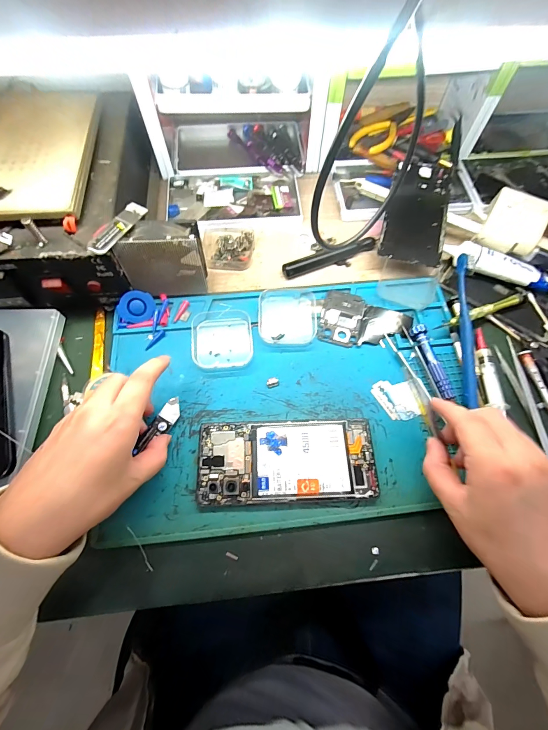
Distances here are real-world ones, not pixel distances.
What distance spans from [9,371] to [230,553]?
26.6 centimetres

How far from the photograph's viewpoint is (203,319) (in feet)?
1.183

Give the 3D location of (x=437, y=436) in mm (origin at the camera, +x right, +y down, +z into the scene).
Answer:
(146, 64, 287)

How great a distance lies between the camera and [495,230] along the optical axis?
372 mm

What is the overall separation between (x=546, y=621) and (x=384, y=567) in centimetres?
10.7

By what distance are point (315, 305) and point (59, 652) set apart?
3.468ft

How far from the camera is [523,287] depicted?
0.374 metres

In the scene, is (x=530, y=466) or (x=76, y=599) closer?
(x=530, y=466)

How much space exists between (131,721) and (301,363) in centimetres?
37.7

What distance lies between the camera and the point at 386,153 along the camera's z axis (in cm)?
44.3

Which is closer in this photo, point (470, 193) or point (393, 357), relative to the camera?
point (393, 357)

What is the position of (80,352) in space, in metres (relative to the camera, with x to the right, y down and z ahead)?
(-0.208, -0.013, 0.347)

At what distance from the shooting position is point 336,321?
0.361 meters

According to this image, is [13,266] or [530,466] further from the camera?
[13,266]

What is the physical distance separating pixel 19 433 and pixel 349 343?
32.9 centimetres

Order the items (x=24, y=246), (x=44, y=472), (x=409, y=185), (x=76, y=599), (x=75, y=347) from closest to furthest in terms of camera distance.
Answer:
(x=44, y=472), (x=76, y=599), (x=24, y=246), (x=75, y=347), (x=409, y=185)

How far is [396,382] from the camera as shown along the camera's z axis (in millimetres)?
336

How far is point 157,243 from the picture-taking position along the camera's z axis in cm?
30.2

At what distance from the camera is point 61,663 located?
0.787 m

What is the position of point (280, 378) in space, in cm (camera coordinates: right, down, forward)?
(0.7, 1.4, 33.7)

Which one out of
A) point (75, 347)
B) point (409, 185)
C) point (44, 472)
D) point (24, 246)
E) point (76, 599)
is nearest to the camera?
point (44, 472)

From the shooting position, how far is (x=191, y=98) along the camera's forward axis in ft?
1.261

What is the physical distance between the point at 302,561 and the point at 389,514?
86 mm
